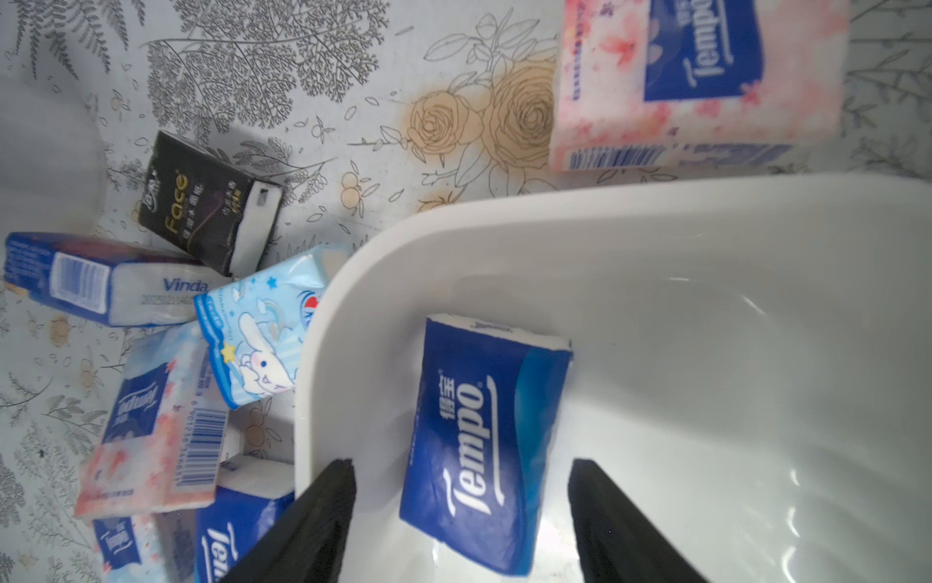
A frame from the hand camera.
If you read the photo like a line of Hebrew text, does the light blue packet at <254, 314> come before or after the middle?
after
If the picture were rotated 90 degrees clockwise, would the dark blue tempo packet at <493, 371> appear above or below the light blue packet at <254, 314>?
below
